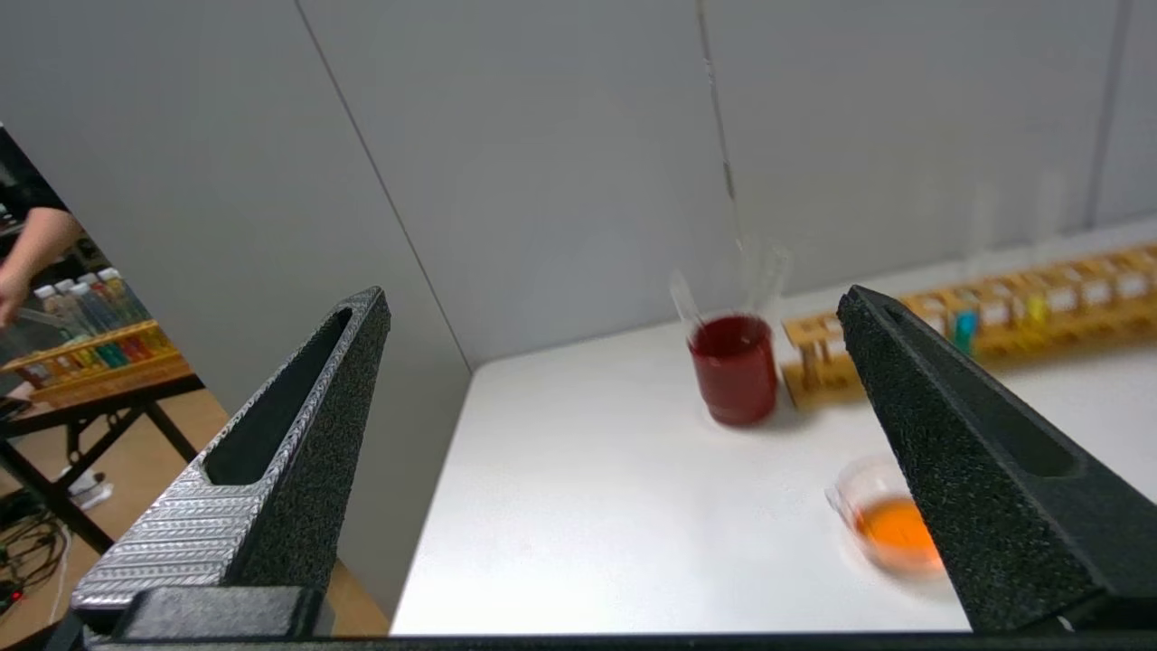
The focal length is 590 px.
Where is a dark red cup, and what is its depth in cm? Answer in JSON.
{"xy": [725, 337], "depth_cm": 59.6}
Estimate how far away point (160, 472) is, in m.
2.387
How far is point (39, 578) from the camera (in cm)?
203.1
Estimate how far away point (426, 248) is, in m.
0.766
